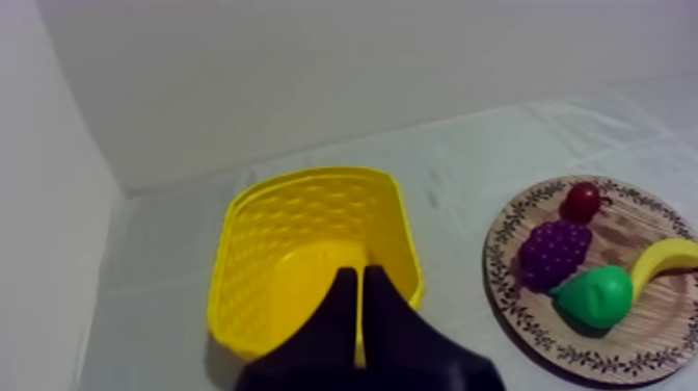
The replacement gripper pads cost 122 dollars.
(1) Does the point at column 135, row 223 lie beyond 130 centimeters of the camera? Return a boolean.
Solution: false
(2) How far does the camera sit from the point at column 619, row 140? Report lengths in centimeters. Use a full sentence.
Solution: From the lens, the point at column 619, row 140 is about 60.7 centimeters away.
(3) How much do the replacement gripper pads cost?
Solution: The replacement gripper pads cost 122 dollars.
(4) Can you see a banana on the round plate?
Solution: Yes, a yellow one.
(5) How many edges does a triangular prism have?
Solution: A triangular prism has nine edges.
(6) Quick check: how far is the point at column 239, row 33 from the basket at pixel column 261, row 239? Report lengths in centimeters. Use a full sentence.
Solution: The distance separating the point at column 239, row 33 and the basket at pixel column 261, row 239 is roughly 32.5 centimeters.
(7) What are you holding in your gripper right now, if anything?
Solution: You don't appear to be holding anything.
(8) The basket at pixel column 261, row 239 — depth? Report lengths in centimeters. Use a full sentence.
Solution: By my estimate, the basket at pixel column 261, row 239 is 48.0 centimeters from the camera.
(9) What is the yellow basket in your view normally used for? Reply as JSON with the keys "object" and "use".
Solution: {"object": "yellow basket", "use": "holding or carrying small items"}
